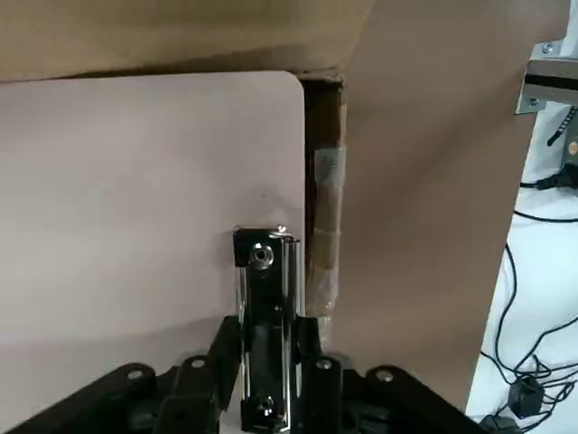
Tell me how far it is between the dark metal clip at pixel column 264, row 289 and the point at column 530, row 190.
Answer:
~50.7 centimeters.
What's the straight distance from the point at column 386, row 237 over to the point at column 262, row 192?
Answer:
~35.3 centimeters.
What's the distance from my viewpoint to the point at column 386, row 237?
Answer:
~47.0 centimeters.
I want to know how far the dark metal clip at pixel column 264, row 289 is from the camera.
Answer:
~14.0 centimeters.
Answer this for the image: the point at column 20, row 235 closer to the camera than the point at column 308, row 40? Reply YES or NO.
Answer:
NO.
Let me know whether the point at column 530, row 190 is farther from the camera than 120 centimeters. Reply YES or NO.
Answer:
NO.
Find the depth of the point at column 537, row 201.
Answer:
~50.8 centimeters.
At what distance from the camera does the point at column 33, row 305 appear?
Answer:
~16.5 centimeters.
